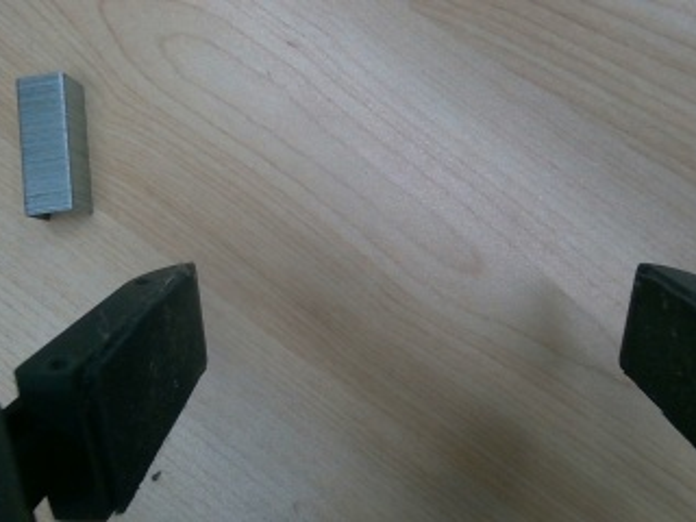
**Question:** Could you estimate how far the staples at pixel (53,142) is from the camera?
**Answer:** That's 122 mm.

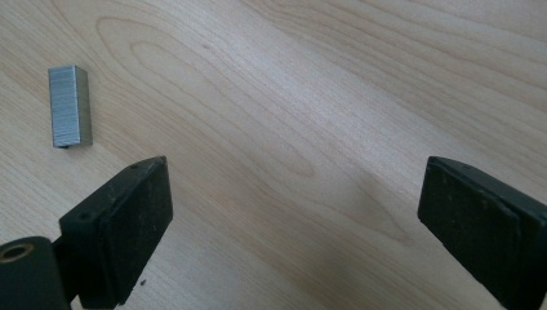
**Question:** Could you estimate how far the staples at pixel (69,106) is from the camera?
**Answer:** That's 123 mm.

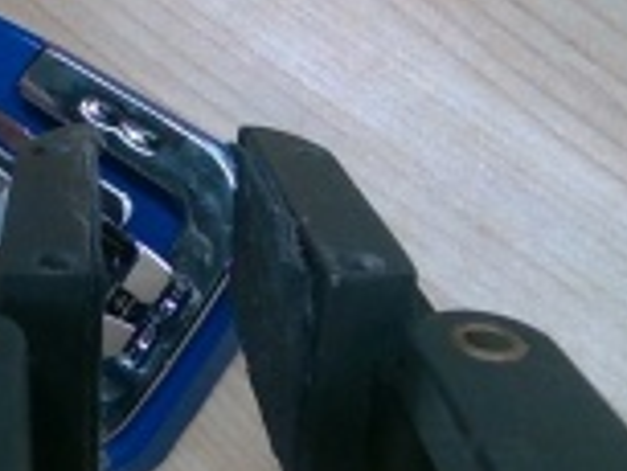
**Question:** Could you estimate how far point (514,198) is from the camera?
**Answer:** That's 145 mm.

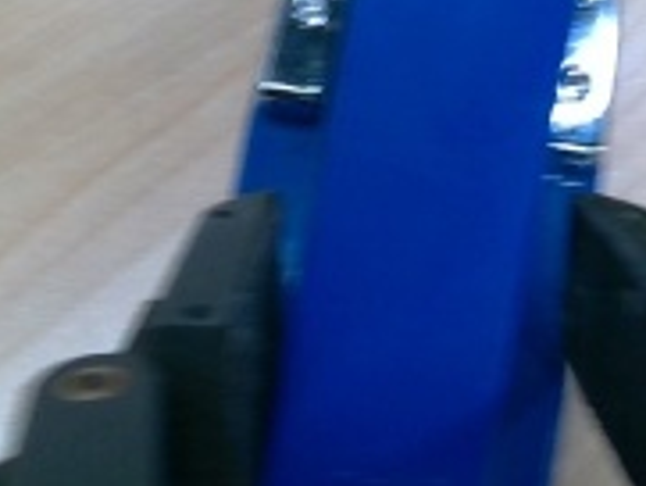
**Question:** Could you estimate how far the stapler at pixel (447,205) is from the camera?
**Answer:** That's 82 mm.

